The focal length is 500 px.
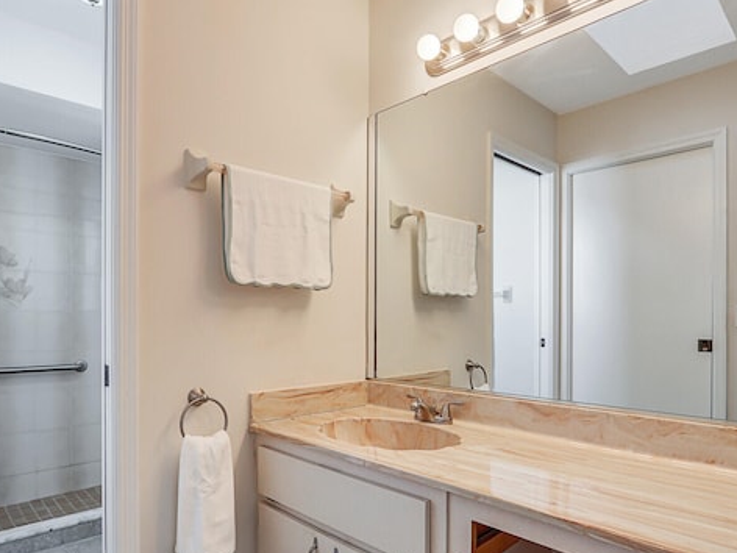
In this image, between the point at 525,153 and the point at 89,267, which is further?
the point at 89,267

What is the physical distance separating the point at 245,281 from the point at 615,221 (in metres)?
1.03

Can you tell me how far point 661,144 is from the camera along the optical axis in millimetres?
1310

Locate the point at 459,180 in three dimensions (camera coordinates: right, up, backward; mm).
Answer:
(307, 329, -1749)

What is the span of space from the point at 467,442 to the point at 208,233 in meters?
0.94

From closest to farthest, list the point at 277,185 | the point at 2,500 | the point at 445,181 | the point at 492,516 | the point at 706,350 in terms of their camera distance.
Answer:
the point at 492,516, the point at 706,350, the point at 277,185, the point at 445,181, the point at 2,500

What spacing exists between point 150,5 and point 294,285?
88 centimetres

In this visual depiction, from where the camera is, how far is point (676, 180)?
1.28 meters

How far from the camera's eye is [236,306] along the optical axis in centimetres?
150

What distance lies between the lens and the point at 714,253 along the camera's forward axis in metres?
1.24

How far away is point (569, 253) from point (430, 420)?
644mm

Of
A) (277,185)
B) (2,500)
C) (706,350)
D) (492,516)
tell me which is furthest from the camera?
(2,500)

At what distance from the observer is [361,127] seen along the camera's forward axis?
6.36 feet

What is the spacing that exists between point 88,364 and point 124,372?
182cm

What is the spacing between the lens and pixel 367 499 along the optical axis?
45.8 inches

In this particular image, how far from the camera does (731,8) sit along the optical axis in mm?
1220

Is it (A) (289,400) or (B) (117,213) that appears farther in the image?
(A) (289,400)

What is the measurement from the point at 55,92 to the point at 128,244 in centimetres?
122

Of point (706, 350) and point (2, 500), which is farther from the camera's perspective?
point (2, 500)

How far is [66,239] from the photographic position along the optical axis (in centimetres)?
269

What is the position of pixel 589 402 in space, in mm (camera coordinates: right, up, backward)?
(581, -335, -1374)

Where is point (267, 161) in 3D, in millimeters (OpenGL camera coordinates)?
(-330, 371, -1600)

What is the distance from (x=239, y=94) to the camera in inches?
60.5
